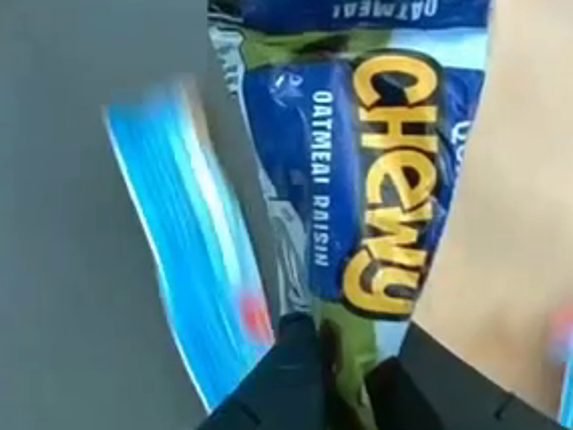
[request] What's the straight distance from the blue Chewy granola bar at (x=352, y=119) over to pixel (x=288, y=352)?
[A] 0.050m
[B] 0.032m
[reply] [B] 0.032m
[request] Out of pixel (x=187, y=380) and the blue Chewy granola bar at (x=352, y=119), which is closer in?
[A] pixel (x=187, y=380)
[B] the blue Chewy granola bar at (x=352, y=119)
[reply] [B] the blue Chewy granola bar at (x=352, y=119)
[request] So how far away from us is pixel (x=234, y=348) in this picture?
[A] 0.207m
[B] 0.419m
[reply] [A] 0.207m
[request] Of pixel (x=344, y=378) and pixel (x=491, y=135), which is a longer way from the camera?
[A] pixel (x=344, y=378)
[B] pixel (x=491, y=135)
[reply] [B] pixel (x=491, y=135)
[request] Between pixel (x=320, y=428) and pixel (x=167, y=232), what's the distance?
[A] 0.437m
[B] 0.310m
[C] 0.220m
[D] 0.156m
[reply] [D] 0.156m
